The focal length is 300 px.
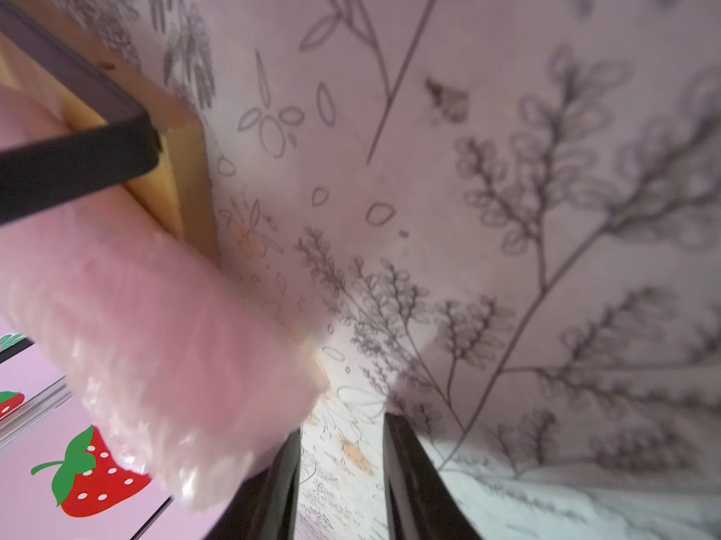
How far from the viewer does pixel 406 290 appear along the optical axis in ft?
0.228

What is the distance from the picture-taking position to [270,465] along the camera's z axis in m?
0.073

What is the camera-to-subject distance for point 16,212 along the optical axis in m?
0.053

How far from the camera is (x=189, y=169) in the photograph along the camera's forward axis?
0.083m

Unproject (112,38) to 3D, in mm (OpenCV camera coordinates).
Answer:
(-73, -63, 82)

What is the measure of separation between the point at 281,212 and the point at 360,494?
0.162 m

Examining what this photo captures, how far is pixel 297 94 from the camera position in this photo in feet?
0.192

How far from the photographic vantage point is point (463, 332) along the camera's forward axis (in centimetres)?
6.6

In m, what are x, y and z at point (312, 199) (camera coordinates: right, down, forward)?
(-0.012, -0.016, 0.071)

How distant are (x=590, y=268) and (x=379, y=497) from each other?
15.4 centimetres

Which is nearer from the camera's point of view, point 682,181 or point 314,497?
point 682,181

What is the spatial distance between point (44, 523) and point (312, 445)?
79.5 centimetres

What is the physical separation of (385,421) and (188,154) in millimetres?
95

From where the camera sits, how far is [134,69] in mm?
83

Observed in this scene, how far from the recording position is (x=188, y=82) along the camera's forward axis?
0.074 metres

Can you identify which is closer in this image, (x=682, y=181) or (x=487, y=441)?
(x=682, y=181)

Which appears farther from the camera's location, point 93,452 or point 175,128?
point 93,452
